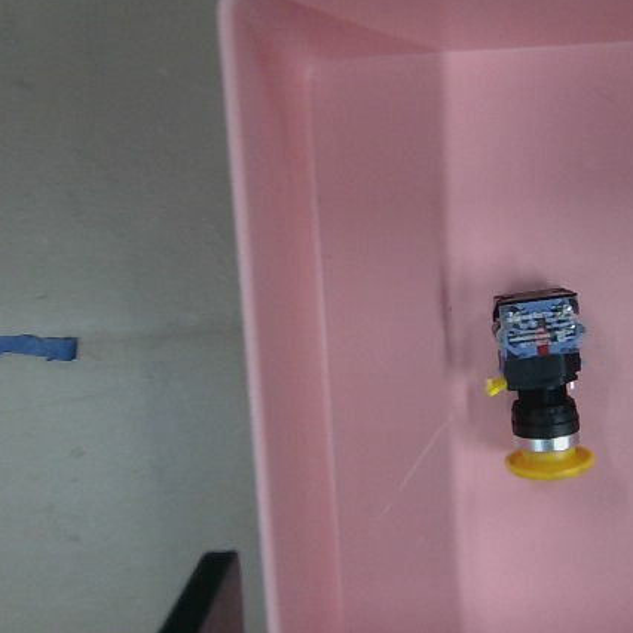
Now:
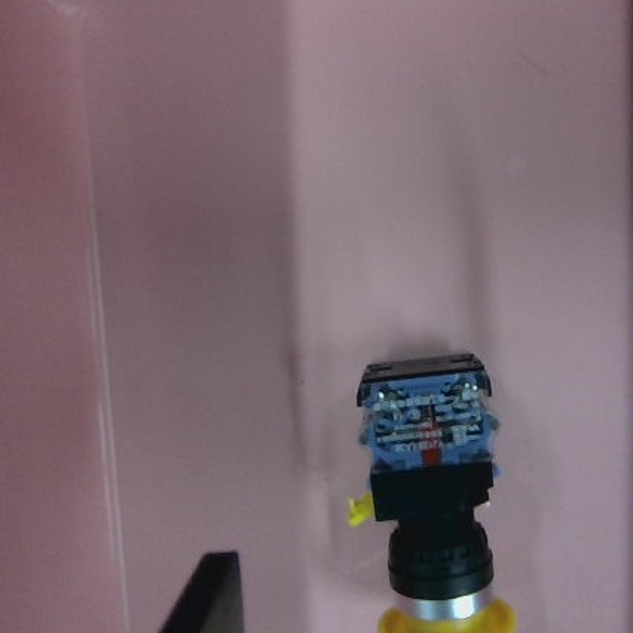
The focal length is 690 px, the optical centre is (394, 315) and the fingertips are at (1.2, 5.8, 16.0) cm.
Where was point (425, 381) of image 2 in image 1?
[539, 303]
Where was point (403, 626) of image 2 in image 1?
[521, 459]
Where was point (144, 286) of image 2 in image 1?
[348, 248]
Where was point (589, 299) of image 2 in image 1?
out of view
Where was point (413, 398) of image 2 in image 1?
[532, 314]
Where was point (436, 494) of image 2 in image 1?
[545, 373]
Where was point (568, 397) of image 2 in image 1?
[627, 315]
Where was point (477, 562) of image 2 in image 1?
[571, 417]
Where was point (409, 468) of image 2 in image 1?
[529, 357]
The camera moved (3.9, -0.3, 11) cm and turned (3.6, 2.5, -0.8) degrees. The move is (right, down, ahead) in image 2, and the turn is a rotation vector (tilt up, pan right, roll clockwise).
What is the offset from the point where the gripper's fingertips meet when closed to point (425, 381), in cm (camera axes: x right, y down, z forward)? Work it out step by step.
In image 1: (539, 303)
Lens distortion: small
Without the rotation = (539, 303) rotated by (-3.6, -2.5, 0.8) degrees = (508, 348)
Disparity in x = 508 − 425 = 83 px
Pixels from centre = 508 − 394 = 114 px
Depth = (focal length × move right − pixels from centre × move ahead) / disparity = (690 × 3.9 − 114 × 11) / 83 = (2691 − 1254) / 83 = 1437 / 83 = 17.3 cm
Right of the camera = (x − centre x) × depth / focal length = (425 − 394) × 17.3 / 690 = 0.8 cm
Down from the camera = (y − centre y) × depth / focal length = (381 − 315) × 17.3 / 690 = 1.7 cm
From the fingertips = (right, down, depth) − fingertips = (0.8, 1.7, 17.3) − (1.2, 5.8, 16.0) = (-0.4, -4.1, 1.3) cm
Between the fingers? no
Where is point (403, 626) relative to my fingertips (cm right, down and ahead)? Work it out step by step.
In image 1: (521, 459)
Lens distortion: small
Without the rotation = (521, 459) rotated by (-3.6, -2.5, 0.8) degrees = (489, 505)
Disparity in y = 505 − 626 = -121 px
Pixels from centre = 505 − 315 = 190 px
Depth = (focal length × move down − pixels from centre × move ahead) / disparity = (690 × (-0.3) − 190 × 11) / (-121) = (-207 − 2090) / (-121) = -2297 / (-121) = 19.0 cm
Right of the camera = (x − centre x) × depth / focal length = (403 − 394) × 19.0 / 690 = 0.2 cm
Down from the camera = (y − centre y) × depth / focal length = (626 − 315) × 19.0 / 690 = 8.6 cm
From the fingertips = (right, down, depth) − fingertips = (0.2, 8.6, 19.0) − (1.2, 5.8, 16.0) = (-1.0, 2.8, 3.0) cm
Between the fingers? no
